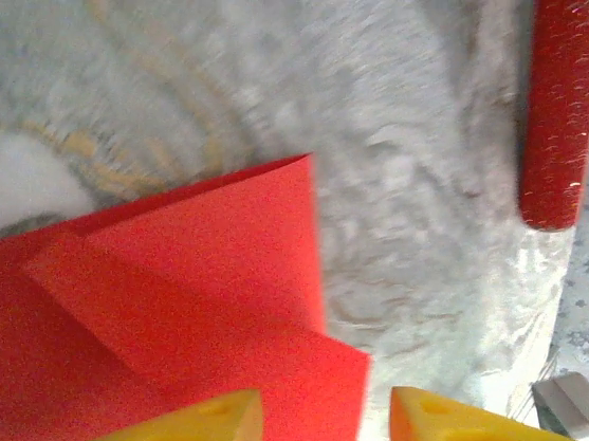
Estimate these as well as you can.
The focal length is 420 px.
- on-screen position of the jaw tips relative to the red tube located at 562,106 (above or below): below
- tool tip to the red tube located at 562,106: 244 millimetres
